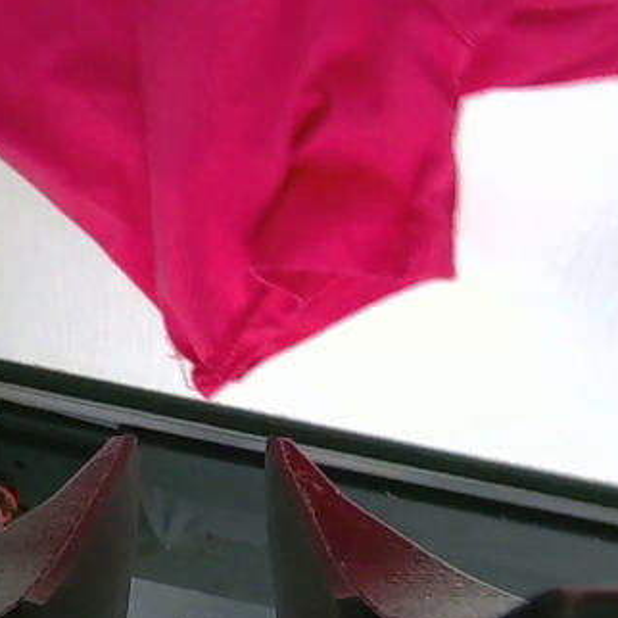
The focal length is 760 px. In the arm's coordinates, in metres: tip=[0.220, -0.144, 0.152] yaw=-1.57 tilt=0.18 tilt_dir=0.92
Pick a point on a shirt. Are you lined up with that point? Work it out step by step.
Shirt: at (221, 104)
Spot straight below the gripper: (257, 163)
Gap right in the picture ≈ -0.011 m
Gap up in the picture ≈ 0.019 m
Picture right, in the arm's axes = (cos(yaw), sin(yaw)) = (cos(-1.57), sin(-1.57)) = (0.001, -1.000)
Picture up, in the arm's axes = (-sin(yaw), cos(yaw)) = (1.000, 0.001)
Move = gap right × picture right + gap up × picture up = -0.011 × (0.001, -1.000) + 0.019 × (1.000, 0.001) = (0.019, 0.011) m
Goal = tip + move = (0.220, -0.144) + (0.019, 0.011) = (0.239, -0.133) m
Distance to move = √(0.019² + 0.011²) = 0.022 m
Lined up (within 0.02 m)? 0.022 ≥ 0.02, so no
